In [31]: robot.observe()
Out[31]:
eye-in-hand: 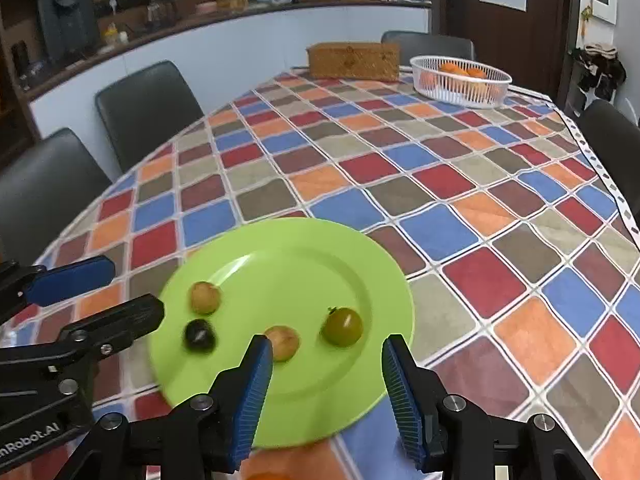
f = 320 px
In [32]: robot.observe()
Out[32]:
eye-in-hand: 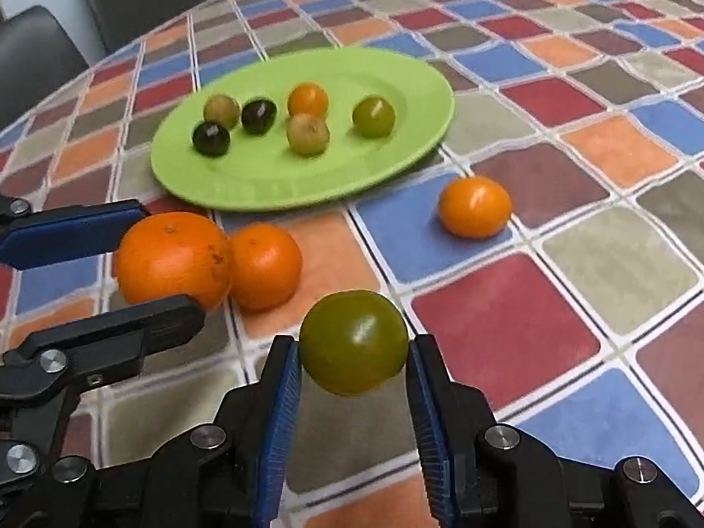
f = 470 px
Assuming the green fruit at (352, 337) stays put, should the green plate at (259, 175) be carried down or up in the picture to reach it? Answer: down
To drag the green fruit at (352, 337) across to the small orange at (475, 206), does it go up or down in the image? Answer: up
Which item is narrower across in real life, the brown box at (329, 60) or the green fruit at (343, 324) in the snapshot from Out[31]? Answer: the green fruit
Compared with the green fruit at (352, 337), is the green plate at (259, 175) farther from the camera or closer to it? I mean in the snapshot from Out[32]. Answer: farther
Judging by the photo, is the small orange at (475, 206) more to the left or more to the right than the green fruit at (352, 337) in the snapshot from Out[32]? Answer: right
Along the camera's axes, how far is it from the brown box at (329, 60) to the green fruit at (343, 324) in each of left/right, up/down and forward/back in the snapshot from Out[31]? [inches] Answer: 0.3 in right; 23.5 in down; 21.0 in back
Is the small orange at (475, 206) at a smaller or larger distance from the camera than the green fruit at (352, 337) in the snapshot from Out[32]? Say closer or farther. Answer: farther
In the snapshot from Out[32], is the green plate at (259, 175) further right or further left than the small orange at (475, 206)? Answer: left
